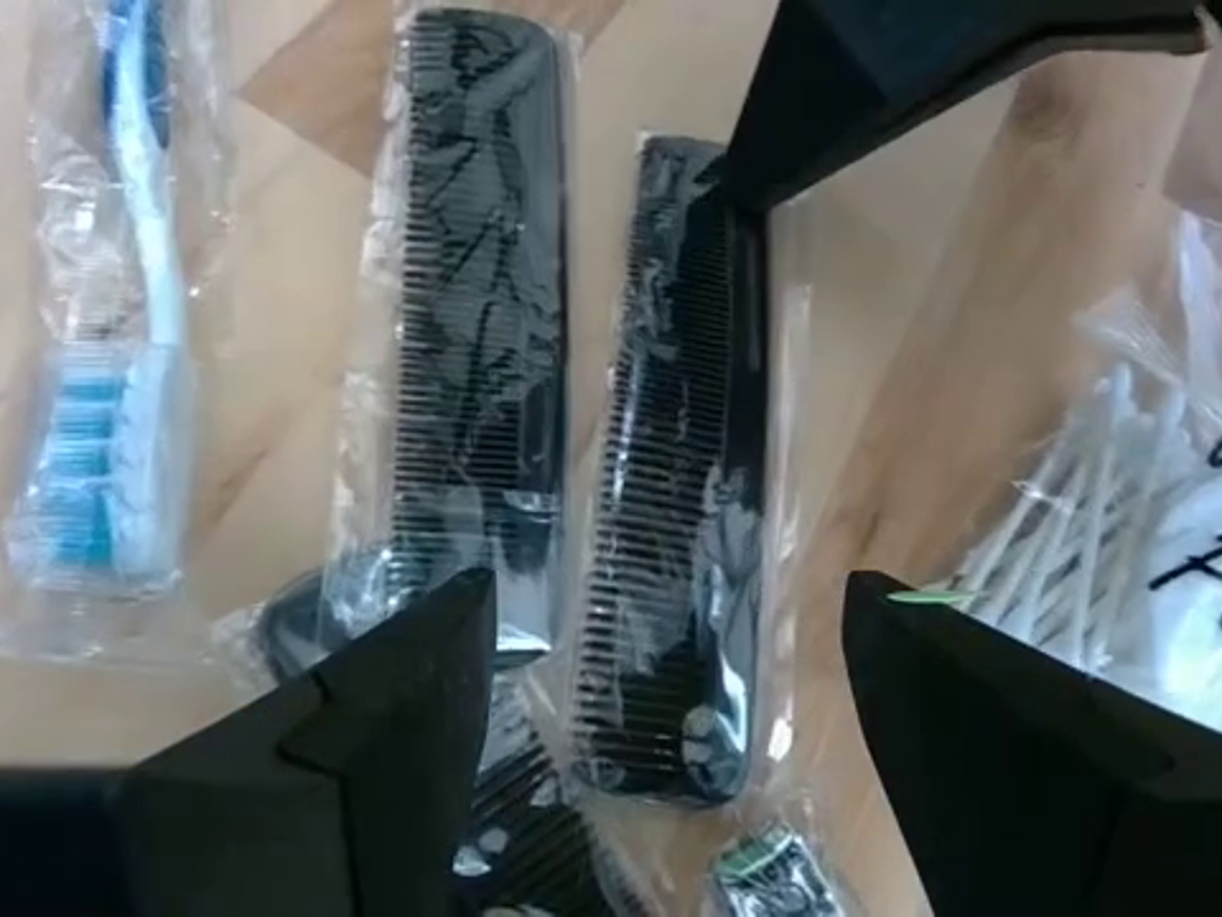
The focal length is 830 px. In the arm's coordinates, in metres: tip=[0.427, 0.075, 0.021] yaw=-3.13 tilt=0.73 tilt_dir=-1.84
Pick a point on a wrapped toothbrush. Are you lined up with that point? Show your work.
Wrapped toothbrush: at (113, 383)
Spot straight below the gripper: (609, 634)
Error right in the image ≈ -0.082 m
Error up in the image ≈ 0.035 m
Image right, in the arm's axes = (cos(yaw), sin(yaw)) = (cos(-3.13), sin(-3.13)) = (-1.000, -0.012)
Image up, in the arm's axes = (-sin(yaw), cos(yaw)) = (0.012, -1.000)
Move = error right × image right + error up × image up = -0.082 × (-1.000, -0.012) + 0.035 × (0.012, -1.000) = (0.082, -0.034) m
Target = tip + move = (0.427, 0.075) + (0.082, -0.034) = (0.509, 0.041) m
Length of the move = √(0.082² + (-0.034)²) = 0.089 m
Lined up (within 0.02 m)? 0.089 ≥ 0.02, so no
